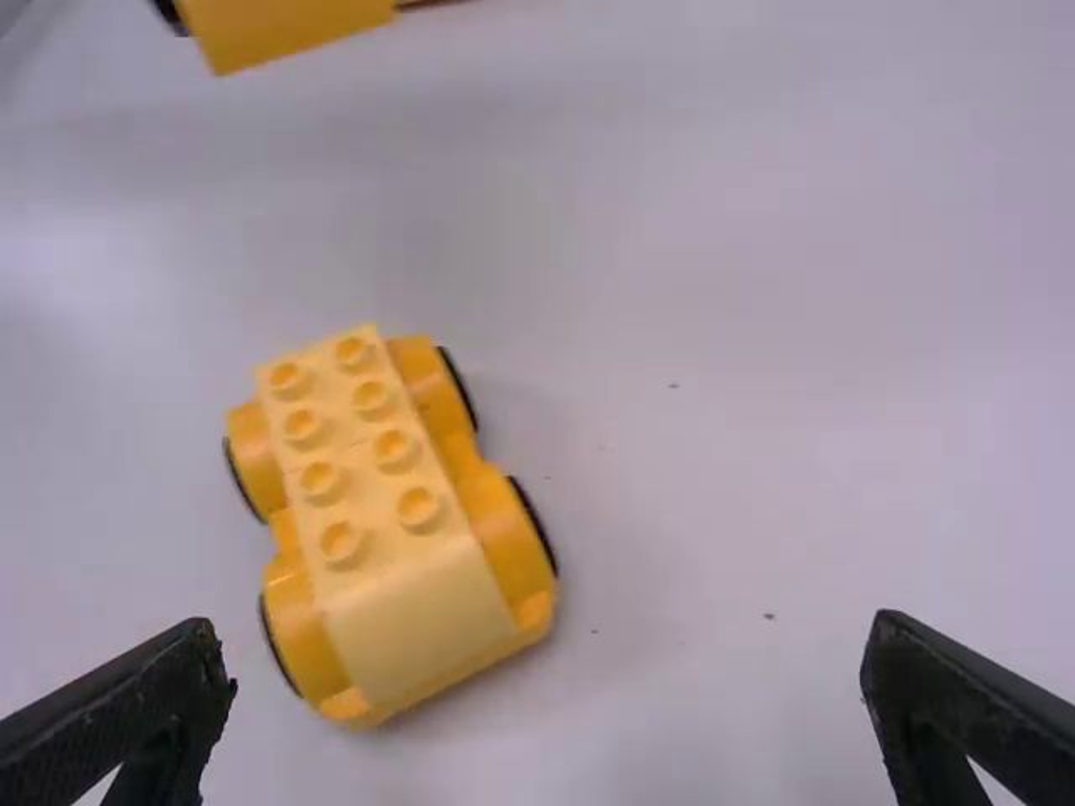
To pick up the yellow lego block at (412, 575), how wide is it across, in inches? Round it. 2 inches
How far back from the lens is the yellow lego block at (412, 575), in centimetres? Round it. 13 centimetres
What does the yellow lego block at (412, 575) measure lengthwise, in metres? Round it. 0.09 metres
